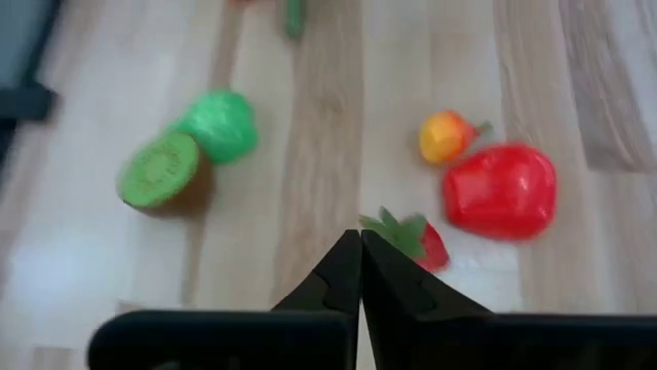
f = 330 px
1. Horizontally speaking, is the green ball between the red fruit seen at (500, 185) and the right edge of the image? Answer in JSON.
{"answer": "no"}
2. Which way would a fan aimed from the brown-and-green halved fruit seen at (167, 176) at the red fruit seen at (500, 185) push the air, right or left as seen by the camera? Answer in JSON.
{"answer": "right"}
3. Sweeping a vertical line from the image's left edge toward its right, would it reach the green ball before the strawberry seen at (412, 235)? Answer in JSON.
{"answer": "yes"}
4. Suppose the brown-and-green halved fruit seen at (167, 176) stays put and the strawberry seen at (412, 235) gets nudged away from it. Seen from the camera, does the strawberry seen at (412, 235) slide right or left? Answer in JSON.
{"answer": "right"}
